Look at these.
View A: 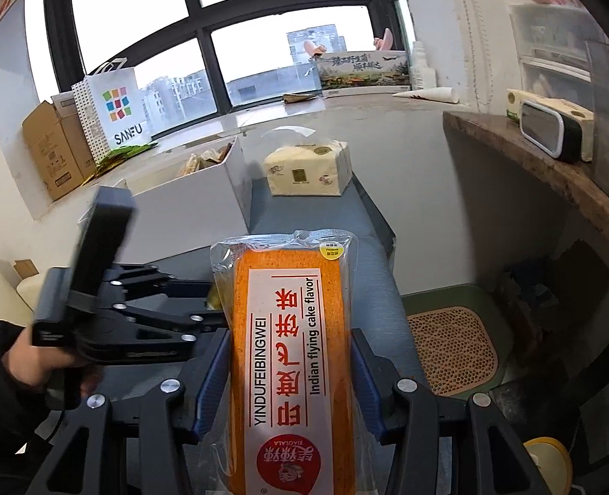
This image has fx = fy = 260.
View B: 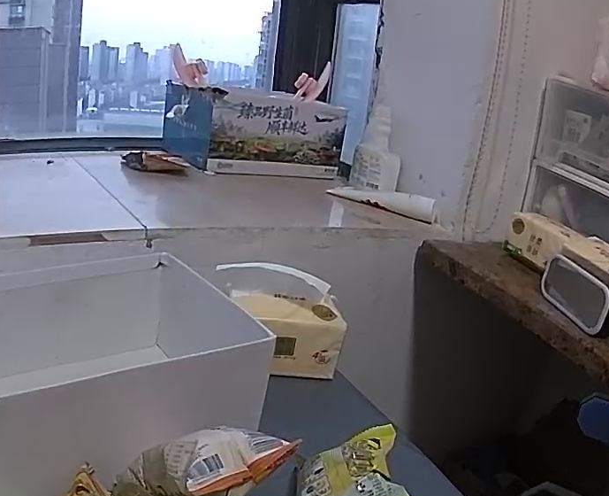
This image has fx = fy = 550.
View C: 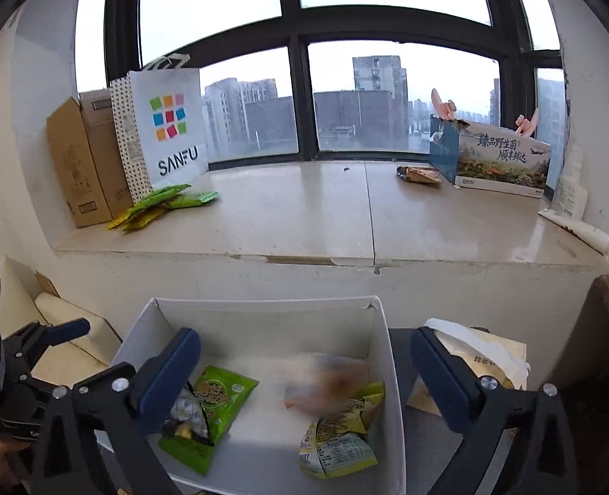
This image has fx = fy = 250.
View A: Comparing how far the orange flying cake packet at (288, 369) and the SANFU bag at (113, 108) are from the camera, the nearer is the orange flying cake packet.
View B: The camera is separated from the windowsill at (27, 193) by 0.716 m.
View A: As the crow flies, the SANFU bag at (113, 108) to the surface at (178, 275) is 0.903 m.
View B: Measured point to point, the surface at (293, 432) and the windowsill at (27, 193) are 0.511 m apart.
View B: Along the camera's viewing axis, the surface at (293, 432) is 0.524 m out.
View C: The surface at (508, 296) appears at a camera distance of 0.280 m.
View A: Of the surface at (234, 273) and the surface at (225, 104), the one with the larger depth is the surface at (225, 104).
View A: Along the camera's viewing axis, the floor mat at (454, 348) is 0.743 m out.
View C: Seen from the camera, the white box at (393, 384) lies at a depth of 0.169 m.
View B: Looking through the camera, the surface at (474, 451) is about 1.305 m away.
